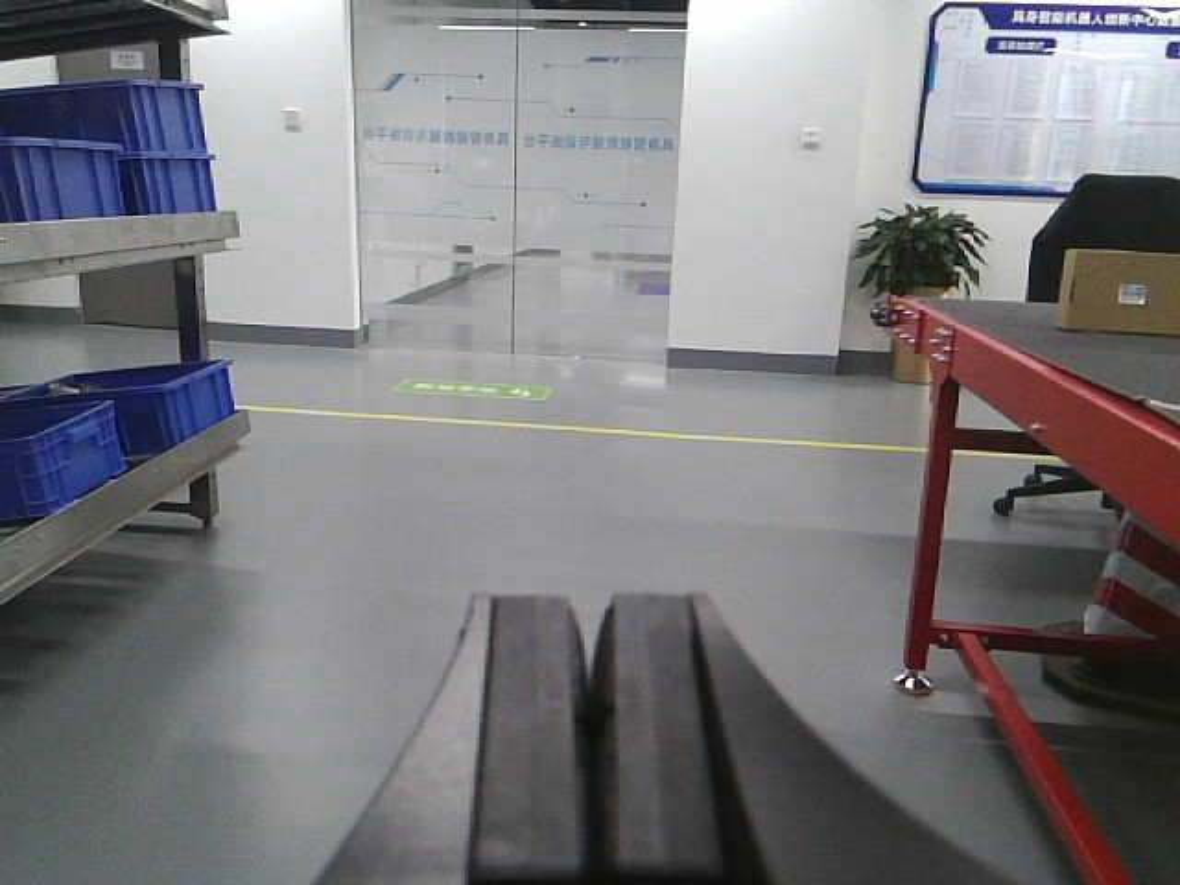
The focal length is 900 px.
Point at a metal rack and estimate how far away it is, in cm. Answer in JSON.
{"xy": [39, 249], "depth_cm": 162.7}
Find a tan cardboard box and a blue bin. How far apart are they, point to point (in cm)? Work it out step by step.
Tan cardboard box: pixel (1116, 290), depth: about 168.6 cm
Blue bin: pixel (161, 183), depth: about 205.2 cm
Offset across the image: about 196.2 cm
Depth offset = 205.2 - 168.6 = 36.6 cm
Straight-line distance = sqrt(offset across the image^2 + depth offset^2) = sqrt(196.2^2 + 36.6^2) = 199.6 cm
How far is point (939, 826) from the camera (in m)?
1.481
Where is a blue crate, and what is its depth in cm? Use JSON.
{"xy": [59, 450], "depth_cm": 179.1}
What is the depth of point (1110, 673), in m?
1.852
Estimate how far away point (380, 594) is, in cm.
221.1
